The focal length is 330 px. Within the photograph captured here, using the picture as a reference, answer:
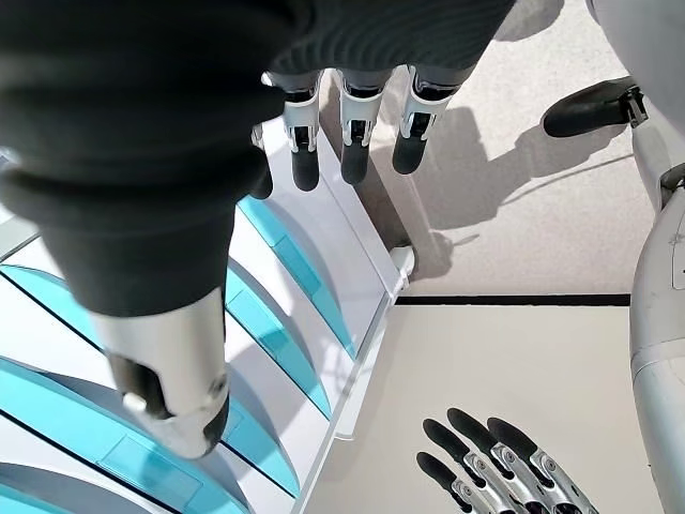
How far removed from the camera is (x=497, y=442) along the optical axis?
0.22m

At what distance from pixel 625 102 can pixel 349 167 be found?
59.8 cm

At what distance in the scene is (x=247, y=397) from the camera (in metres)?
0.46

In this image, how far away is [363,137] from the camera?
15.1 cm

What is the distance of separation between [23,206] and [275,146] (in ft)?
1.67

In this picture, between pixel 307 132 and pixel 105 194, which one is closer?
pixel 105 194

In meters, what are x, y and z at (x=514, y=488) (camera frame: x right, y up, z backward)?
(0.113, -0.147, -0.210)

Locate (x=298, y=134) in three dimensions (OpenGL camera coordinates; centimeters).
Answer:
(-1.7, 5.4, -14.5)

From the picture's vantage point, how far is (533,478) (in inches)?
8.09

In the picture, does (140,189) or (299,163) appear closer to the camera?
(140,189)

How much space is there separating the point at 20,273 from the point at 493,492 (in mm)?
421

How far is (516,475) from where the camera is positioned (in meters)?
0.21

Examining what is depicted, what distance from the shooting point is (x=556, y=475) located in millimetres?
202

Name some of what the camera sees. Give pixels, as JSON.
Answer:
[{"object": "drawer fronts", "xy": [274, 321]}]

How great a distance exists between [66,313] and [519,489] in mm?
404

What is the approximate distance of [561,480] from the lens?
20.2 cm

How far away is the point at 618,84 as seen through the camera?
529mm
